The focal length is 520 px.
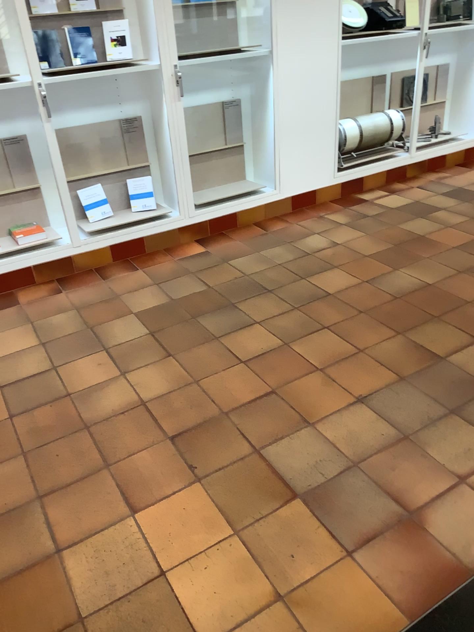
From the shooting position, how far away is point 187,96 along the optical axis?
3748 millimetres

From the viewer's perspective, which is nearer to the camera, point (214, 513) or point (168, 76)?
point (214, 513)

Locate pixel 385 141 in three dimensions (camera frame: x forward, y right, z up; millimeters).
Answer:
(4609, 1310, 1479)

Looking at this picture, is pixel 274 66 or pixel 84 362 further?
pixel 274 66

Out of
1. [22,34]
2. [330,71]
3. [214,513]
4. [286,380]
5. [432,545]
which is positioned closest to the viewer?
[432,545]

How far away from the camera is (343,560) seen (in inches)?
60.8

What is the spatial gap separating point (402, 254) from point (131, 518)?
2.38 m

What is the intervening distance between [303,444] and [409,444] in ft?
1.27

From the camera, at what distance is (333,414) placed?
2.09 metres

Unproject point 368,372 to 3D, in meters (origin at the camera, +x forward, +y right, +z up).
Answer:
(2.31, 0.58, -0.28)

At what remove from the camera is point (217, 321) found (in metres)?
2.78

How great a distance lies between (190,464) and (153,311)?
1.19 metres

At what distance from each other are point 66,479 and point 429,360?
1592mm

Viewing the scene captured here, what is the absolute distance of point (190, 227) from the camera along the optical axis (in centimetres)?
383

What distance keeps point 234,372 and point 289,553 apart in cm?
93

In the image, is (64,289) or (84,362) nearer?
(84,362)

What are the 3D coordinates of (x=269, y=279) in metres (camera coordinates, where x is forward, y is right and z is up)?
(3.16, 0.20, 0.18)

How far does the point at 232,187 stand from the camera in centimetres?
416

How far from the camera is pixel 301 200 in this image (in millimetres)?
4227

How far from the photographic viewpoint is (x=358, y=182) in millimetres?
4480

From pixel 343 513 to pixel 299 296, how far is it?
1465 millimetres

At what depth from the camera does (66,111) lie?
3.41m

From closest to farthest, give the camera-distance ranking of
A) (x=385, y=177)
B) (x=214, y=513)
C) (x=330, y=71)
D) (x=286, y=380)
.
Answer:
1. (x=214, y=513)
2. (x=286, y=380)
3. (x=330, y=71)
4. (x=385, y=177)
